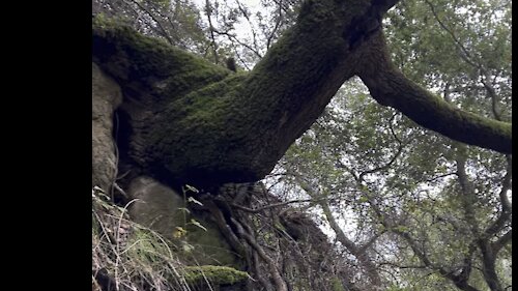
Of the two, the rock at (103,128) and the moss-covered branch at (428,104), the one nearest the camera is the rock.
The rock at (103,128) lies at a distance from the moss-covered branch at (428,104) of about 1.5 meters.
